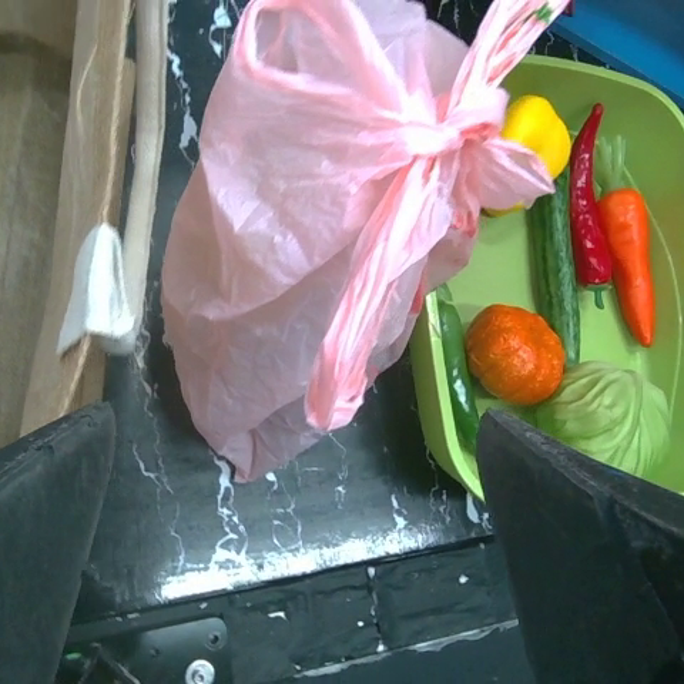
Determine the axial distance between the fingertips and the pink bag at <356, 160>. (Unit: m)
0.131 m
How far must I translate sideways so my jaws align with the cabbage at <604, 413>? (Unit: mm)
right: 221 mm
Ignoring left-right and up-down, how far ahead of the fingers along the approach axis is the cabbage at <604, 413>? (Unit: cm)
16.5 cm
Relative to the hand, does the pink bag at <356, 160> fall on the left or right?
right
